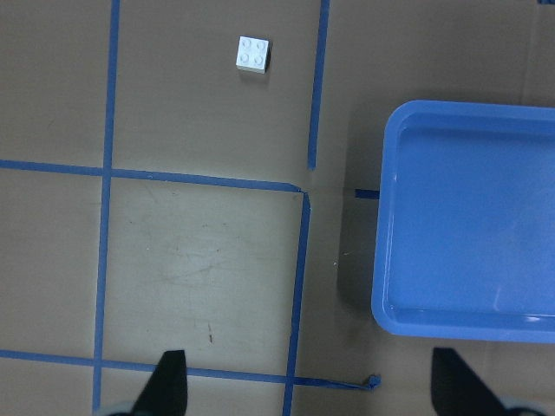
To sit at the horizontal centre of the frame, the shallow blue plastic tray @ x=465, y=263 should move left.
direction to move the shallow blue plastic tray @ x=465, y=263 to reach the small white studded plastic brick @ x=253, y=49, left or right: left
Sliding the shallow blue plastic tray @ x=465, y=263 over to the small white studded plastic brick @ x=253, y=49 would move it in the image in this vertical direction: up.
